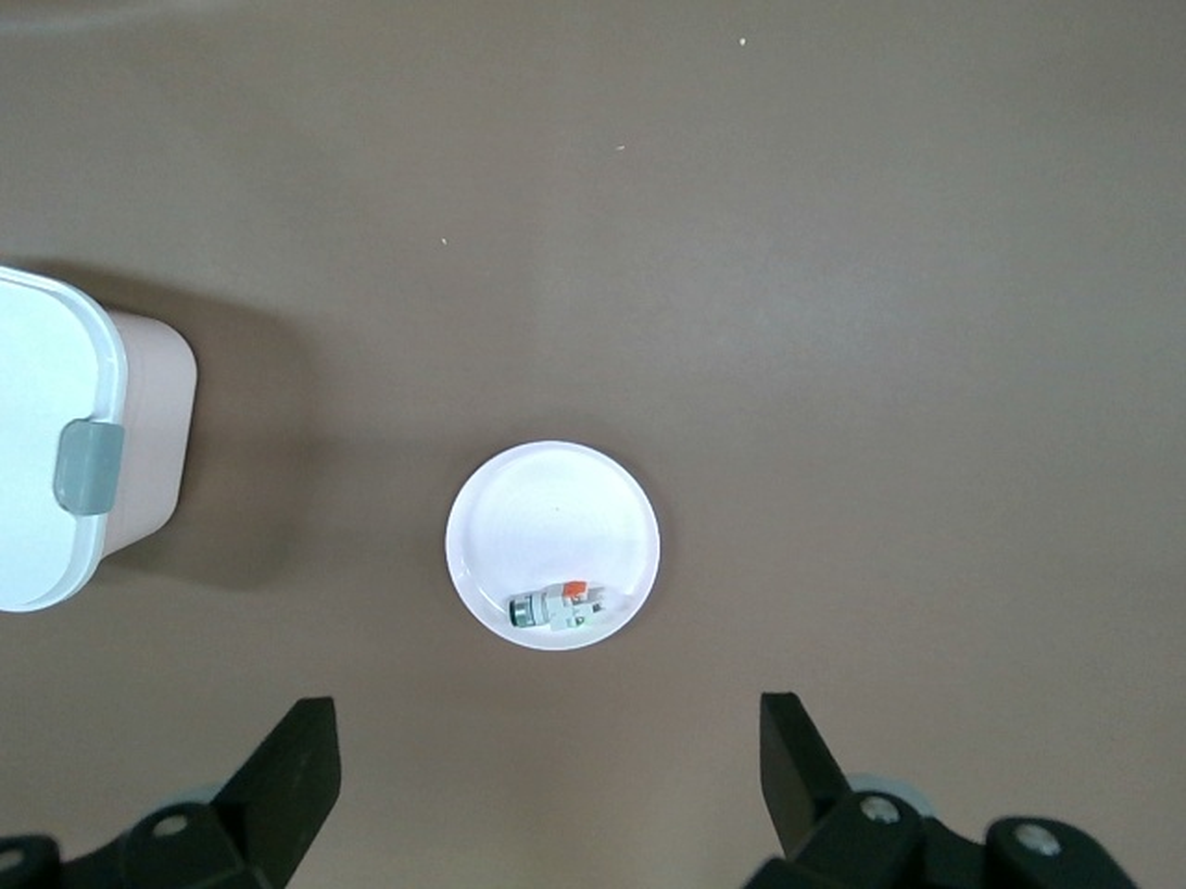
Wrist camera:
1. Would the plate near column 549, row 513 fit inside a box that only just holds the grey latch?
no
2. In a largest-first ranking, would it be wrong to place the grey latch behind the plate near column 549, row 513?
no
